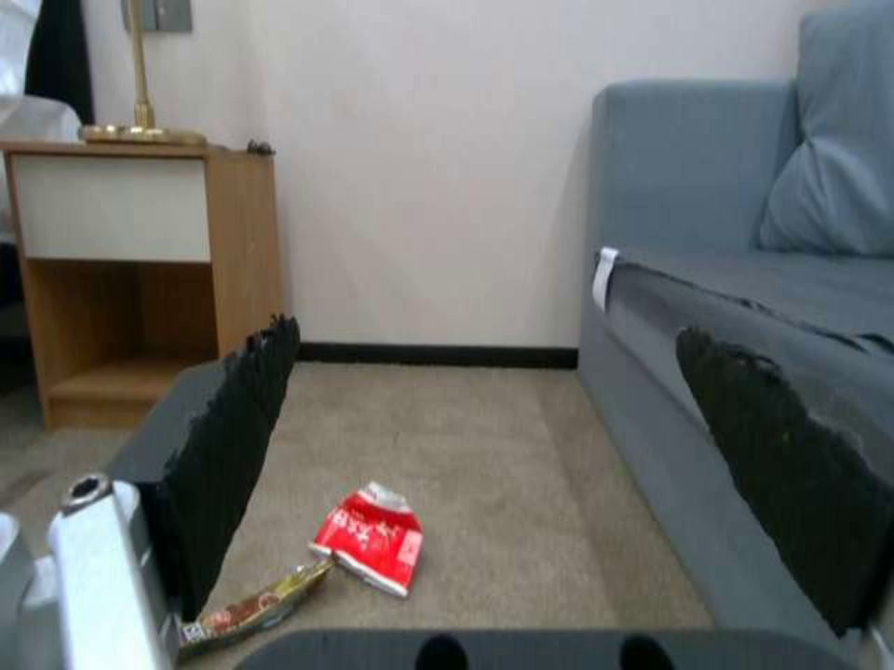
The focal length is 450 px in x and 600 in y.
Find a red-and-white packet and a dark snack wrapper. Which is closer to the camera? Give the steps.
Red-and-white packet: pixel (368, 539), depth ~ 63.7 cm
Dark snack wrapper: pixel (251, 605), depth ~ 54.9 cm
Compare the depths: 54.9 < 63.7
Closer to the camera: dark snack wrapper
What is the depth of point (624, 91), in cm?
103.1
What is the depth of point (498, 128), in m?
1.189
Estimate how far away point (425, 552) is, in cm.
66.5
